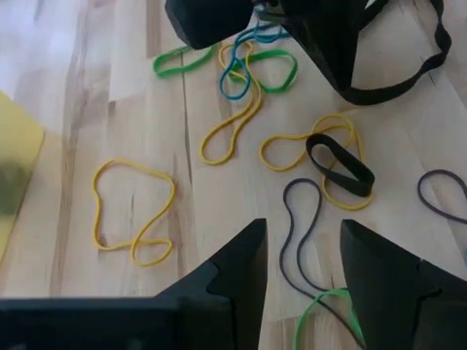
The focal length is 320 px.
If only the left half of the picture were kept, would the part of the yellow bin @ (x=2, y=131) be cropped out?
No
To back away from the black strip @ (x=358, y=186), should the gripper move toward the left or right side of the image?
Left
